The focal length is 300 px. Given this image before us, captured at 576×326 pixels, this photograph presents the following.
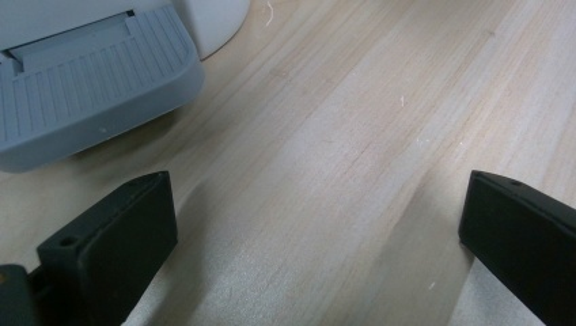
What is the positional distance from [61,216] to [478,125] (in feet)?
0.523

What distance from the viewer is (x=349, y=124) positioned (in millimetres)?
118

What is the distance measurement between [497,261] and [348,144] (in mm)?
59

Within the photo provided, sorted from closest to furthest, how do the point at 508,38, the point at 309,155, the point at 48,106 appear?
the point at 48,106 → the point at 309,155 → the point at 508,38

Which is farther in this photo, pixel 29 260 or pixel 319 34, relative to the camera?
pixel 319 34

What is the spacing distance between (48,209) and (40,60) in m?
0.050

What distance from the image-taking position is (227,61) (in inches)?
5.23

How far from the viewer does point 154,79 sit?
86 mm

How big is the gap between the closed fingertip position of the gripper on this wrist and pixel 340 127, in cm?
2.5

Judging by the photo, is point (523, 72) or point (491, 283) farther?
point (523, 72)

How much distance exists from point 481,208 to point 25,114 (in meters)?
0.127

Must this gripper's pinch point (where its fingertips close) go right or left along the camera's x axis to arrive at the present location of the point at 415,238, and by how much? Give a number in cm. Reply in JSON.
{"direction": "right", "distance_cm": 3.3}

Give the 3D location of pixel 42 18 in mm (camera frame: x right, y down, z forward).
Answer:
(-75, -44, 89)

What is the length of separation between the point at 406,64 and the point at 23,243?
16.2 centimetres

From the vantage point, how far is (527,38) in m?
0.140

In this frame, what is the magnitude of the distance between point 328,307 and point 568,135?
0.382 ft

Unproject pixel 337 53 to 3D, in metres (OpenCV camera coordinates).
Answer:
(0.023, -0.050, 0.135)

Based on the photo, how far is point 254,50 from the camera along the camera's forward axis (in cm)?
13.6

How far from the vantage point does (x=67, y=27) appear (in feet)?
0.309

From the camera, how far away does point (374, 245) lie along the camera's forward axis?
0.318ft

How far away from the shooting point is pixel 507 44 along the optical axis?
139 millimetres

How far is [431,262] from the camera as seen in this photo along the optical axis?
0.310 feet

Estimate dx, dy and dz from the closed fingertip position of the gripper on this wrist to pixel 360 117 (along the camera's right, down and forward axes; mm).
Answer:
(20, -26, 6)

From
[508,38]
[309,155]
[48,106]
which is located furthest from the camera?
[508,38]

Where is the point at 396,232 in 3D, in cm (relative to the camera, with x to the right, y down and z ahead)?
(3.6, 2.3, 9.9)

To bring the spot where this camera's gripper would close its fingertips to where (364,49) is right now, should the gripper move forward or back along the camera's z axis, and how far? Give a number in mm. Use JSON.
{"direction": "forward", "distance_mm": 23}

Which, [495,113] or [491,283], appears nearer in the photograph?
[491,283]
